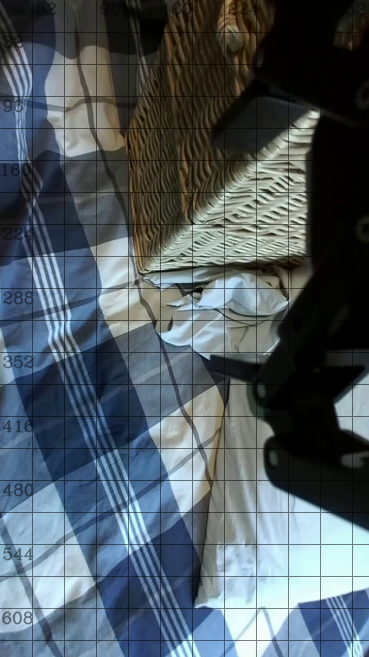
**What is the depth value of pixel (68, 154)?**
0.588 m

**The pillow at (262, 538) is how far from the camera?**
0.604 m

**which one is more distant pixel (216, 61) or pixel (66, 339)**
pixel (66, 339)

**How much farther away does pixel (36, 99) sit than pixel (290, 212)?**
0.101 m

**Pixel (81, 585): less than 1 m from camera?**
yes

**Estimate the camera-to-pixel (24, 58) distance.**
0.537 m

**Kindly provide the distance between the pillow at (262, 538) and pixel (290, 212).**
0.500 m

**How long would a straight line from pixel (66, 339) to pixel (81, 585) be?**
0.343 m

